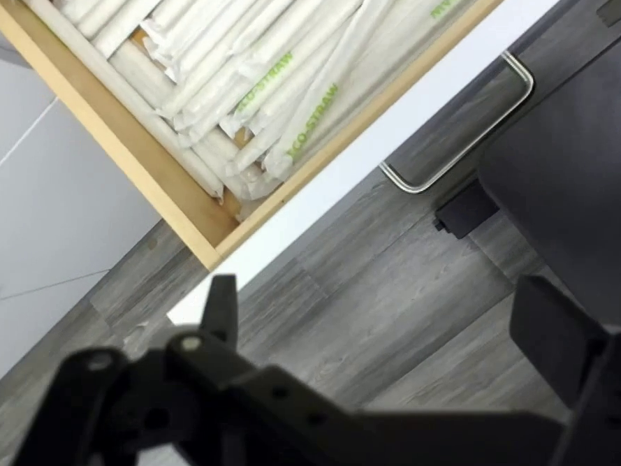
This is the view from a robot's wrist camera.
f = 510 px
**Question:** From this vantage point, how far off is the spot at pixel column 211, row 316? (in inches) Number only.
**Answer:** 5.0

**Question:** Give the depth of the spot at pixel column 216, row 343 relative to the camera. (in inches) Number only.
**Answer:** 4.5

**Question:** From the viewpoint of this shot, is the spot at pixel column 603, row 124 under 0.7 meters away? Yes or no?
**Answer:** yes

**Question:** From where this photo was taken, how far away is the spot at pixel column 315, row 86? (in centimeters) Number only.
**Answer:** 34.5

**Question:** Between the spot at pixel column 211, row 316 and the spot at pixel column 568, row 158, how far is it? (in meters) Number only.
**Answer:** 0.237

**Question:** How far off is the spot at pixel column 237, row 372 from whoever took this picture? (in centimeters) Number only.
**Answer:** 10.0

